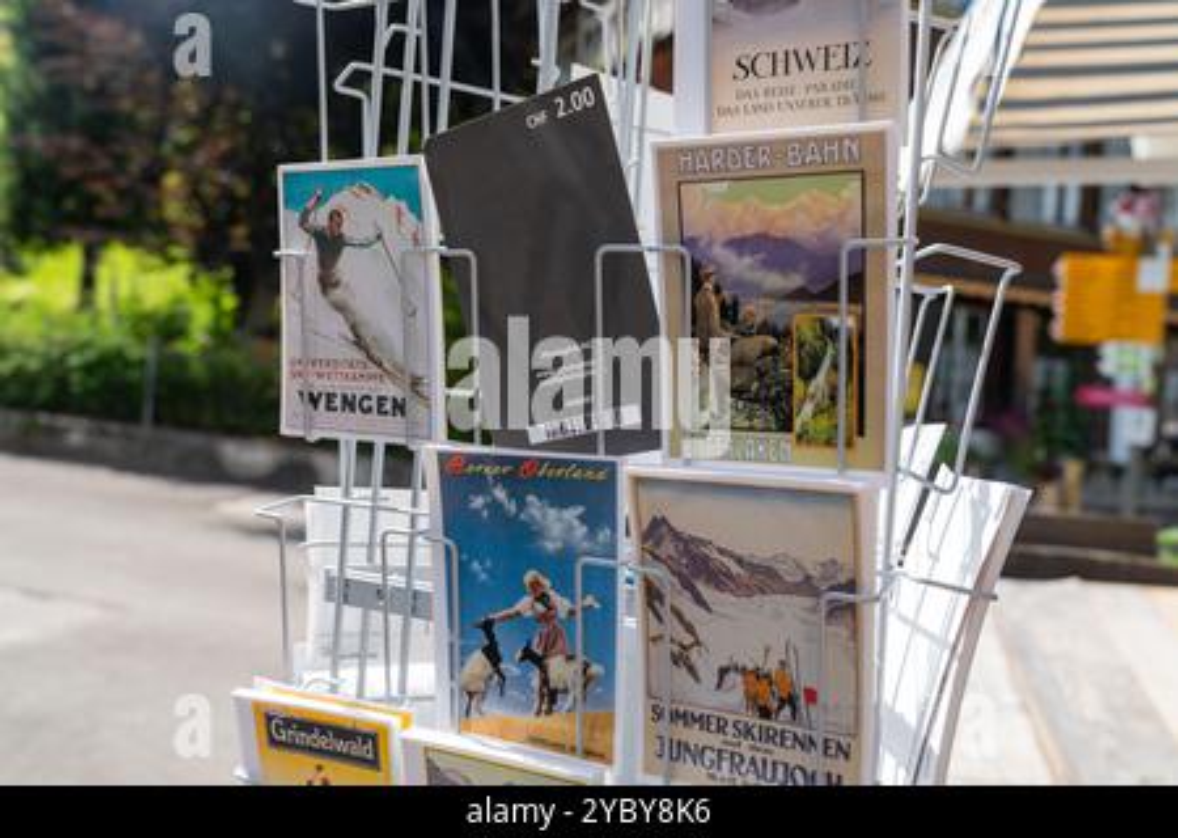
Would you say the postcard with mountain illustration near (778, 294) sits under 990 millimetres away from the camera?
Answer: yes
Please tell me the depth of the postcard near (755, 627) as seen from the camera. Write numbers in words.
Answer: seven hundred eighty-one millimetres
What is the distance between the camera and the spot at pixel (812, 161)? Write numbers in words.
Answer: seven hundred sixty millimetres
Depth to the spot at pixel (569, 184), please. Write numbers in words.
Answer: eight hundred thirteen millimetres
